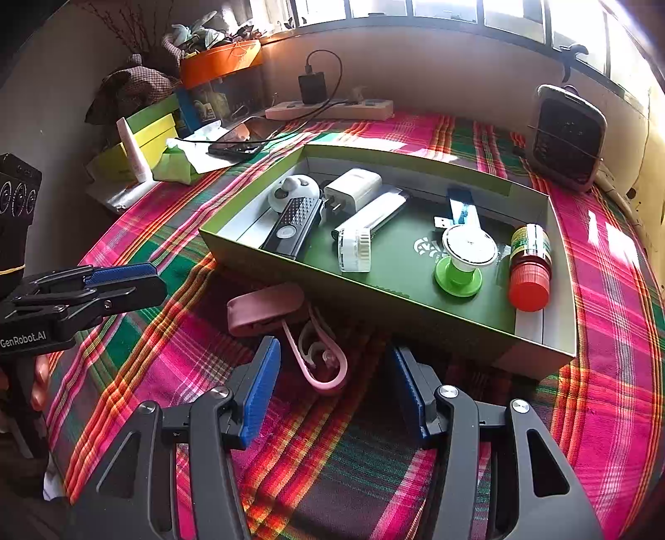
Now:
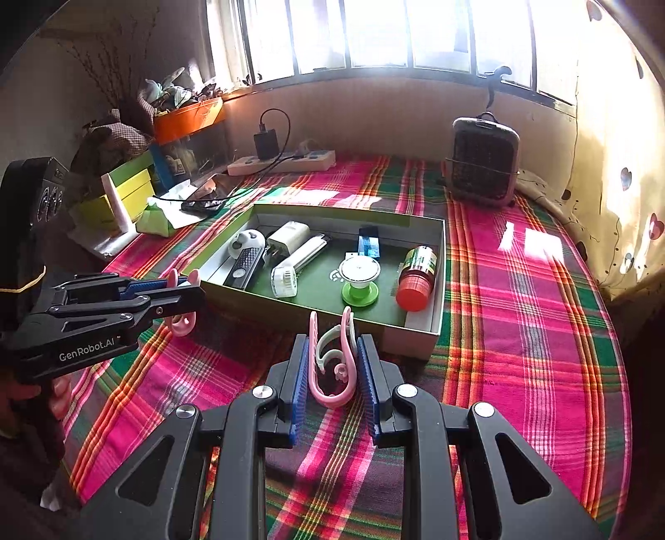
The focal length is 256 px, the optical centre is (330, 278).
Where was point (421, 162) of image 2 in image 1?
[489, 127]
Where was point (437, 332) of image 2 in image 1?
[572, 352]
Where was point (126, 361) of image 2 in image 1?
[124, 347]
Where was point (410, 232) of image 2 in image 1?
[510, 204]
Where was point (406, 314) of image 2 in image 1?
[516, 313]
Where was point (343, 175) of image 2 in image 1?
[406, 127]
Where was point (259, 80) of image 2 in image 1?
[303, 23]
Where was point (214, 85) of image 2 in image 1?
[251, 27]
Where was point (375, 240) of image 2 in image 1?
[472, 207]
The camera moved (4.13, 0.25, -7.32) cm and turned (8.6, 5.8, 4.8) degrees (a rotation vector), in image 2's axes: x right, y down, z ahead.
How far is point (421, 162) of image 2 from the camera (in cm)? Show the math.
In image 1: (489, 127)
Lens distortion: too large to triangulate
Estimated depth ≈ 50.4 cm
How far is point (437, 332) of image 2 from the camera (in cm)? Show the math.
In image 1: (572, 352)
Lens distortion: too large to triangulate
Estimated depth ≈ 15.6 cm
